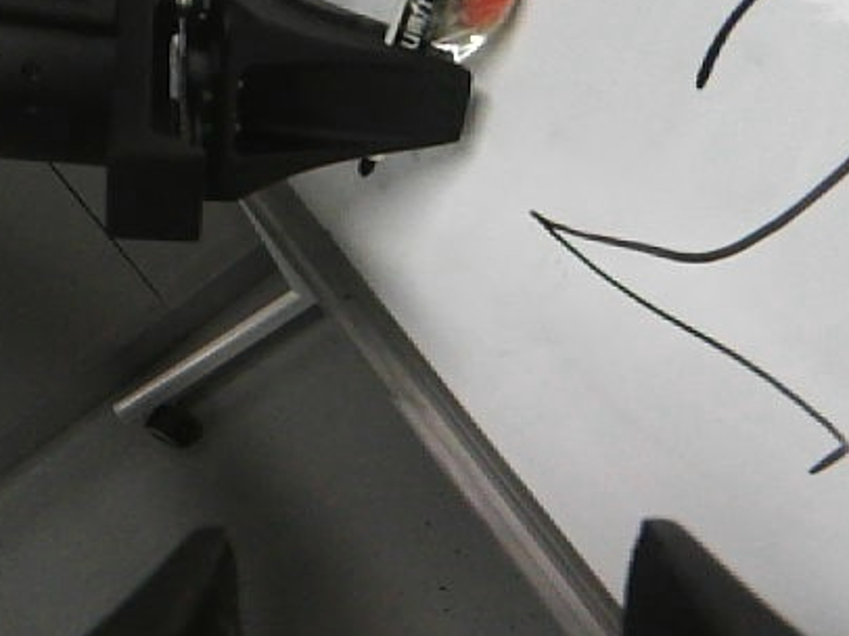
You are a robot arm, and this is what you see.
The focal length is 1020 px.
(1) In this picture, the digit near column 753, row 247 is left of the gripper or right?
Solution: The digit near column 753, row 247 is positioned to the gripper's right.
